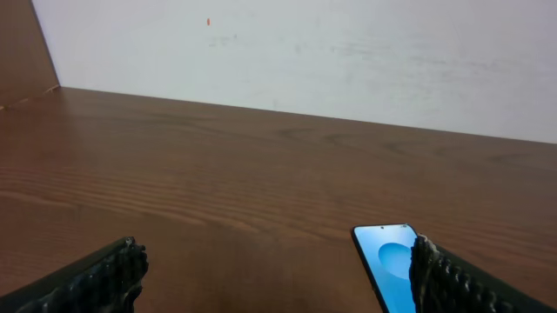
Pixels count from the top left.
does the gripper need to shift right to line up with the phone Answer: Yes
Tell me how far into the scene the phone sits, measured from the camera. (Unit: centimetres) Answer: ~30.8 centimetres
